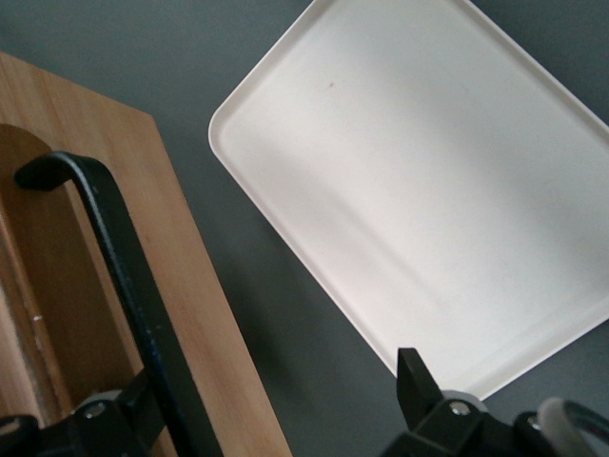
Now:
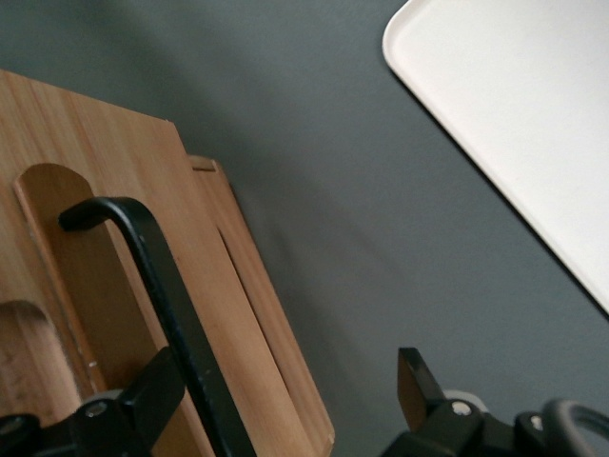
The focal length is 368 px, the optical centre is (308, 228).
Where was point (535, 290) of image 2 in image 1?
[343, 357]
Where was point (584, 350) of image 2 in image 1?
[387, 414]
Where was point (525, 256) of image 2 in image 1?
[333, 325]
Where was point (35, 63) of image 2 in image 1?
out of view
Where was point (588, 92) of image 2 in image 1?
[369, 181]
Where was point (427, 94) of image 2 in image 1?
[246, 179]
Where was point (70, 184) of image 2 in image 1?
moved
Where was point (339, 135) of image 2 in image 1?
hidden
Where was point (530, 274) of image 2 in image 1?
[338, 342]
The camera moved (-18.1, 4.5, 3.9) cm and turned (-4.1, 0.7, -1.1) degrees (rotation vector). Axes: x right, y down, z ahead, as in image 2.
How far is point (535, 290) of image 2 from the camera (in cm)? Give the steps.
Match in image 1: (343, 357)
Lens distortion: small
With the camera's turn undone = (343, 357) rotated by (4.1, -0.7, 1.1) degrees = (336, 329)
Disparity in x = 336 - 535 = -199 px
Pixels from centre = 336 - 308 = 28 px
Depth = (focal length * move right - pixels from centre * move ahead) / disparity = (368 * (-18.1) - 28 * 3.9) / (-199) = (-6660.8 - 109.2) / (-199) = -6770 / (-199) = 34.0 cm
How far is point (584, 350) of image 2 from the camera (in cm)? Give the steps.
Match in image 1: (387, 414)
Lens distortion: small
With the camera's turn undone = (387, 414) rotated by (4.1, -0.7, 1.1) degrees = (377, 383)
Disparity in x = 377 - 584 = -207 px
Pixels from centre = 377 - 308 = 69 px
Depth = (focal length * move right - pixels from centre * move ahead) / disparity = (368 * (-18.1) - 69 * 3.9) / (-207) = (-6660.8 - 269.1) / (-207) = -6929.9 / (-207) = 33.5 cm
